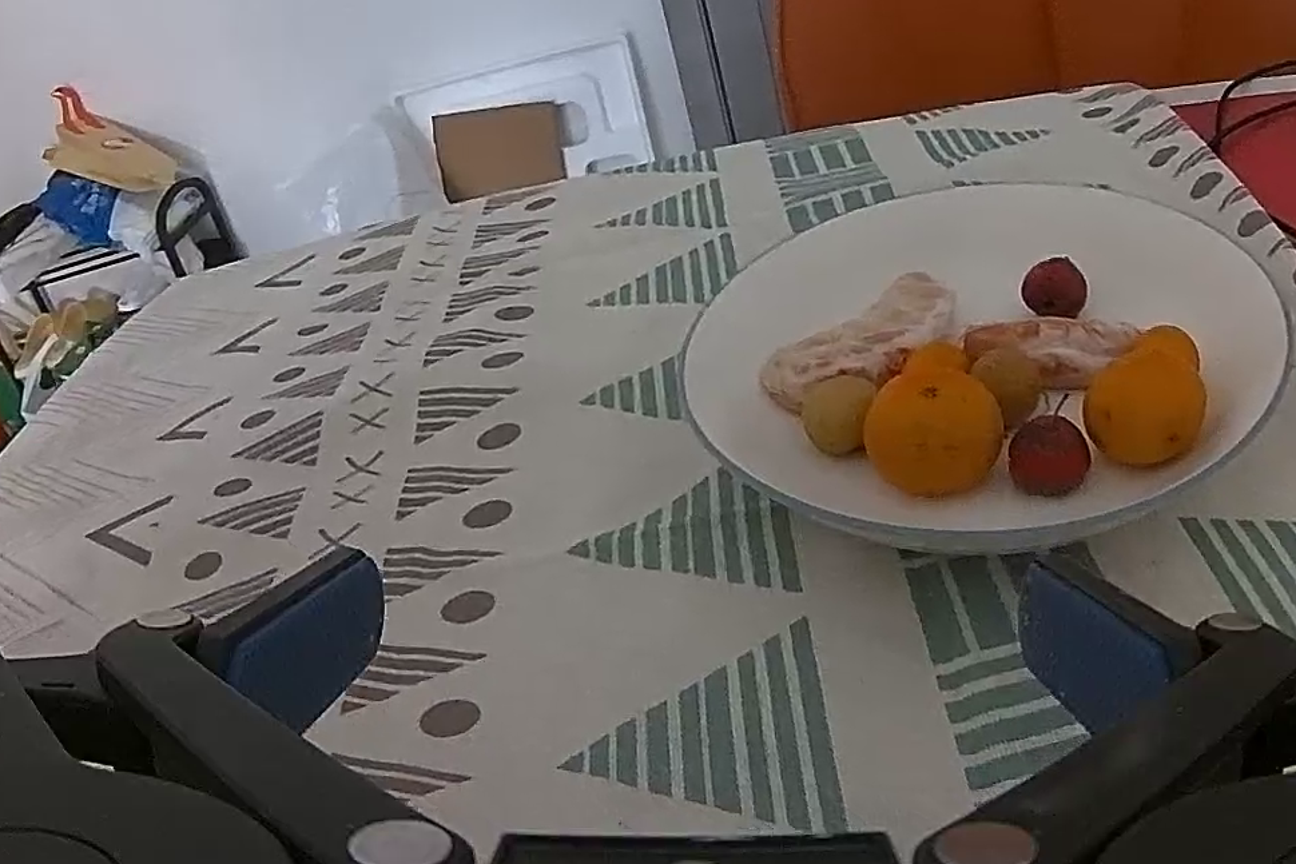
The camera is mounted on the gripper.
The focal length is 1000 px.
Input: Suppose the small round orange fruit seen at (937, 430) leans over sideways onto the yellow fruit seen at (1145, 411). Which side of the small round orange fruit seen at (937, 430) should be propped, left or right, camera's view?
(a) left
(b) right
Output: b
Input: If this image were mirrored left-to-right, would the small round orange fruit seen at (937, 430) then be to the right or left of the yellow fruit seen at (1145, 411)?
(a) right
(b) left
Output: a
